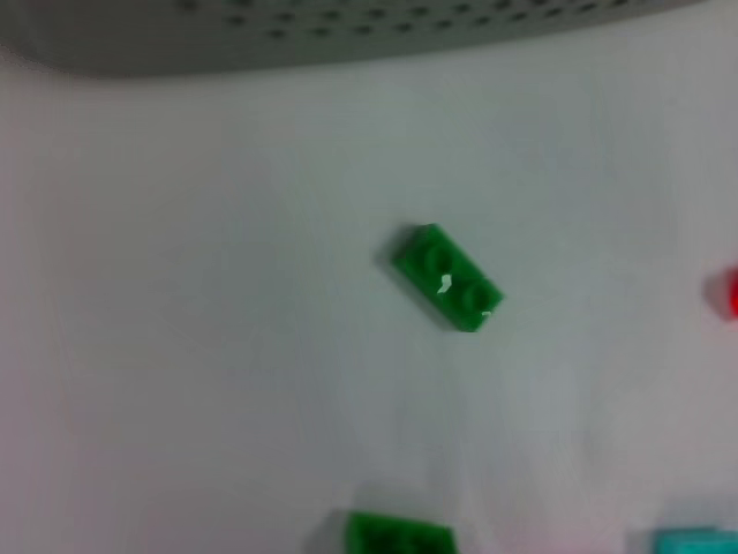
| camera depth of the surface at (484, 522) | 8.5 in |
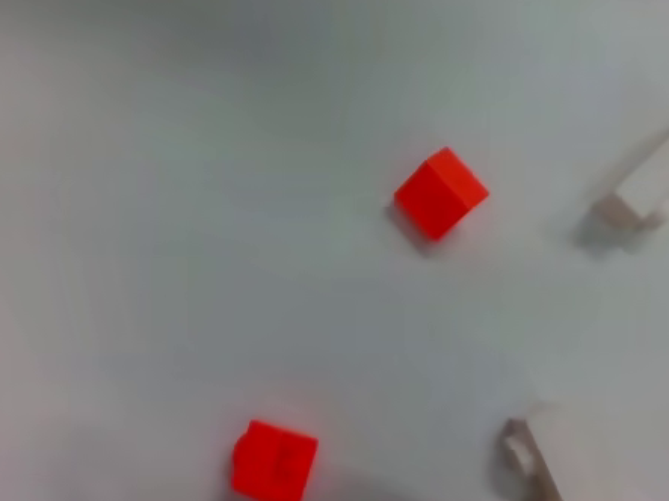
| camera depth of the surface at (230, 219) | 8.8 in |
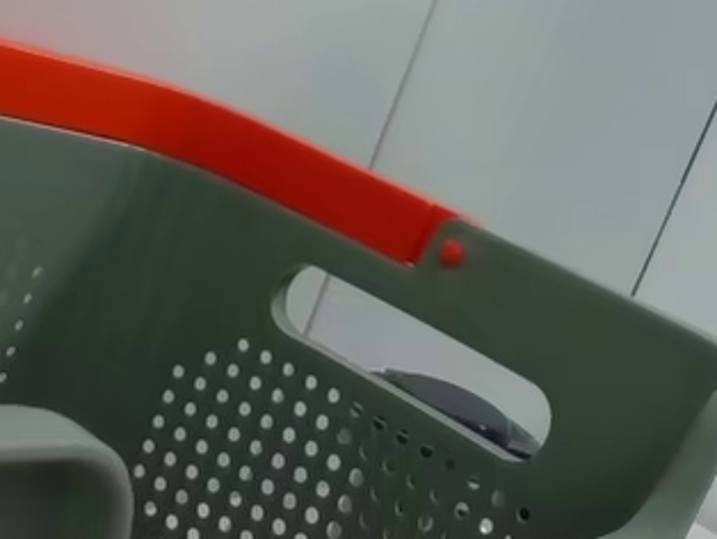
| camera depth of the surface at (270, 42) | 22.7 in |
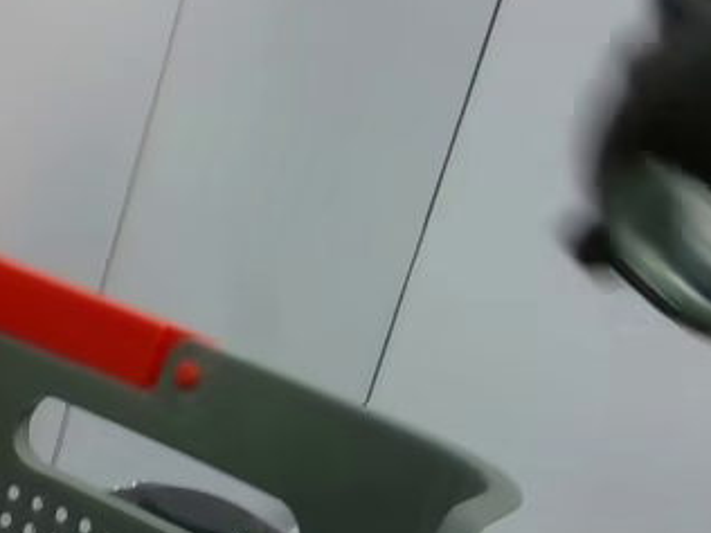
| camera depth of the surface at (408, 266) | 38.1 in |
